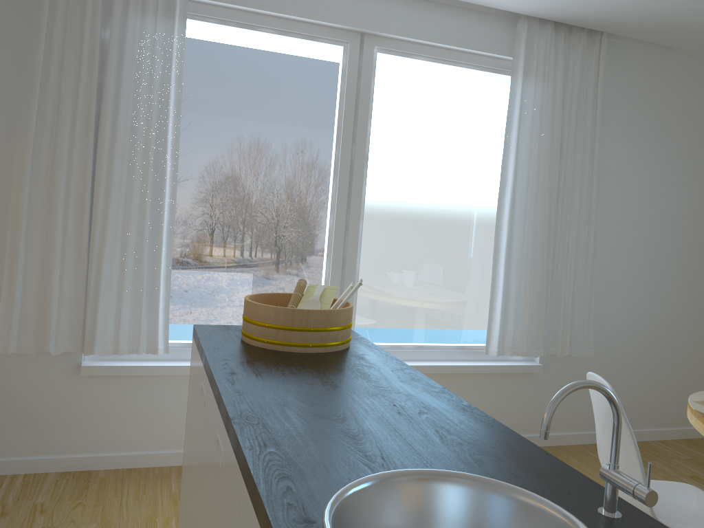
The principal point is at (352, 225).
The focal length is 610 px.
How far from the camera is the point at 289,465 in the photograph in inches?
41.6

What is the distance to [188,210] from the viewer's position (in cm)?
329

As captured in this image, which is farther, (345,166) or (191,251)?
(345,166)

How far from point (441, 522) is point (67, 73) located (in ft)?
8.93

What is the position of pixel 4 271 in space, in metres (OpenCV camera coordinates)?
(-1.64, 0.22, 2.87)

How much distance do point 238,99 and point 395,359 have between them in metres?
1.97

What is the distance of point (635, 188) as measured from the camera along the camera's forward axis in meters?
4.14

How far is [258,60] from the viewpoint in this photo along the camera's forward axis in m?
3.38

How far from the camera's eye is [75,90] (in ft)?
9.69

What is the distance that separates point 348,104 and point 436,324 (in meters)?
1.46

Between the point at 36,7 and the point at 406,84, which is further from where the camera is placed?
the point at 406,84

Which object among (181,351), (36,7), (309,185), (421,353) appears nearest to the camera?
(36,7)

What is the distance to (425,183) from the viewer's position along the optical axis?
12.3 feet

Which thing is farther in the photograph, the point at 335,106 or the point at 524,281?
the point at 524,281

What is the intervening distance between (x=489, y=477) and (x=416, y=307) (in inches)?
106

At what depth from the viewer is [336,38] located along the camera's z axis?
137 inches

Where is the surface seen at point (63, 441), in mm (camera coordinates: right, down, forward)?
(-1446, 1080, 3051)

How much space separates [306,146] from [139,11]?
1.10 metres

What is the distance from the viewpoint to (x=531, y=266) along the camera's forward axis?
3773 mm

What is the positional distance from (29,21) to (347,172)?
1.78m

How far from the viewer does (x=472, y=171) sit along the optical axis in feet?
12.6

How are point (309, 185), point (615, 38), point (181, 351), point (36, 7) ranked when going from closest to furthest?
1. point (36, 7)
2. point (181, 351)
3. point (309, 185)
4. point (615, 38)

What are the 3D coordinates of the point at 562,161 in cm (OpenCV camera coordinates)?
(134, -41, 386)
